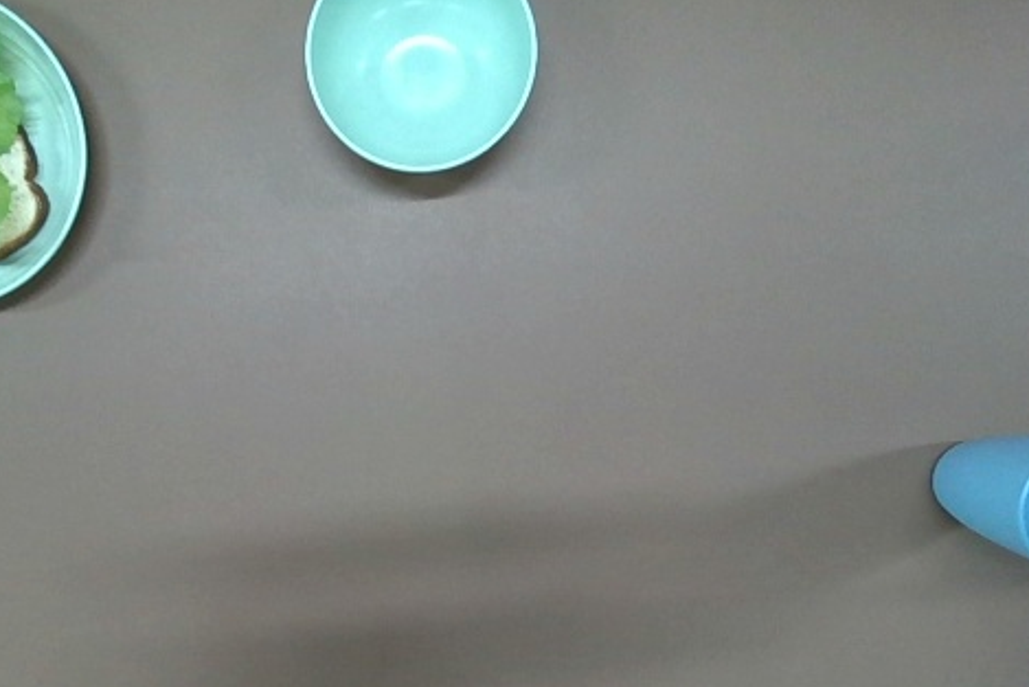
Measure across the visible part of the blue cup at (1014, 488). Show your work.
Actual size ≈ 7.2 cm
Opposite edges: (1014, 437), (1014, 552)
Apparent size = 552 − 437 = 115 px
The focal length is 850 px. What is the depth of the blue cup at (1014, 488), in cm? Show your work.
Depth = focal length × actual size / apparent size = 850 × 7.2 / 115 = 53.2 cm
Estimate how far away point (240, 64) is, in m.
0.55
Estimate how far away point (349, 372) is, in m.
0.58
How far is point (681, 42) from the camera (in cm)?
54.6
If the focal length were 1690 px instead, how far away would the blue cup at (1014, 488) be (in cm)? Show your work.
Depth = focal length × actual size / apparent size = 1690 × 7.2 / 115 = 105.8 cm
